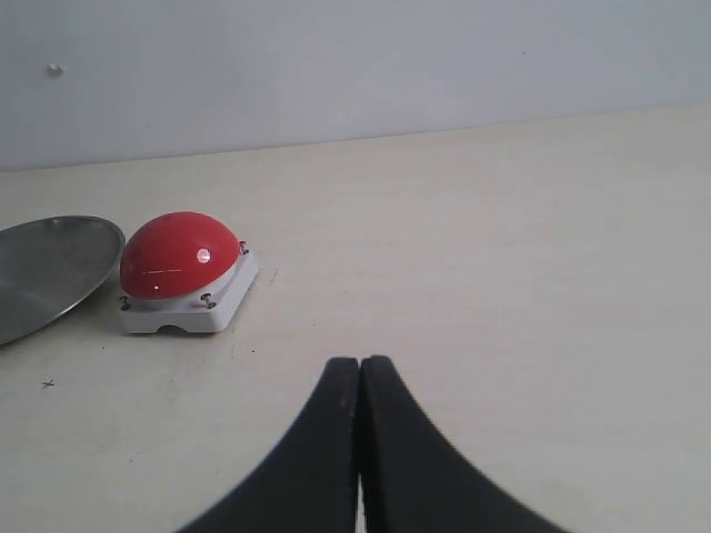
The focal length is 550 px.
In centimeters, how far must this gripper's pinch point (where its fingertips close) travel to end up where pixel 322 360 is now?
26.9

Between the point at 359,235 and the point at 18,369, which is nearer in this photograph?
the point at 18,369

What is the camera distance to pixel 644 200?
49.4 centimetres

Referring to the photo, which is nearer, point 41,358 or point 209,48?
point 41,358

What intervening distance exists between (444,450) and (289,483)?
23 mm

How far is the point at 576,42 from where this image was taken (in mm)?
626

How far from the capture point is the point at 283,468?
2.96 inches

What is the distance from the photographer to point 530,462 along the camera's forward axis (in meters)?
0.301

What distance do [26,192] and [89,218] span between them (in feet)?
0.632

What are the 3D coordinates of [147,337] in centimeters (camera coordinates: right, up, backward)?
(-16.2, -7.0, -43.0)

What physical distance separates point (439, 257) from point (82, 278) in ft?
1.056

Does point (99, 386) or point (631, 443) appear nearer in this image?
point (631, 443)

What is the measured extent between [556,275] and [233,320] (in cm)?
25.3

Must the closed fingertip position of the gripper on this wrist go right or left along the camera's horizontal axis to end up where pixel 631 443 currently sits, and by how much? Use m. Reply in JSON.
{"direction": "right", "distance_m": 0.150}

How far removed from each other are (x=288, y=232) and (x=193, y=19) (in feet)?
0.976

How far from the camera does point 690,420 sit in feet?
1.013

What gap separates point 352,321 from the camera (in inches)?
16.22

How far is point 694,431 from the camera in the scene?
0.303 metres

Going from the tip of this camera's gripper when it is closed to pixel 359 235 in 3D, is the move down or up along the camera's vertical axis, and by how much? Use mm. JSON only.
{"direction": "up", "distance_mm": 44}

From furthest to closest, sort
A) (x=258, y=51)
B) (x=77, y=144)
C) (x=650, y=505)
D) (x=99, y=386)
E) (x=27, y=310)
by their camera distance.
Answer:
(x=77, y=144) → (x=258, y=51) → (x=27, y=310) → (x=99, y=386) → (x=650, y=505)

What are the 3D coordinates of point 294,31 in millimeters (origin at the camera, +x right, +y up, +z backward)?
(-69, 250, -639)

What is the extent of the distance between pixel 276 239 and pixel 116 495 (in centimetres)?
26.3

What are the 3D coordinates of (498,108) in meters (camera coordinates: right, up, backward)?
(0.177, 0.171, -0.676)

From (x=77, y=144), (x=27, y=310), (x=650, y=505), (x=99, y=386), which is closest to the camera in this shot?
(x=650, y=505)

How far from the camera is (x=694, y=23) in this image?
0.605 m

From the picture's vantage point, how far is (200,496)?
31.0 centimetres

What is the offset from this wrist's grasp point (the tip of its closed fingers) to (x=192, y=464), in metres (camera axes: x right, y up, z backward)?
(-0.098, -0.096, -0.208)
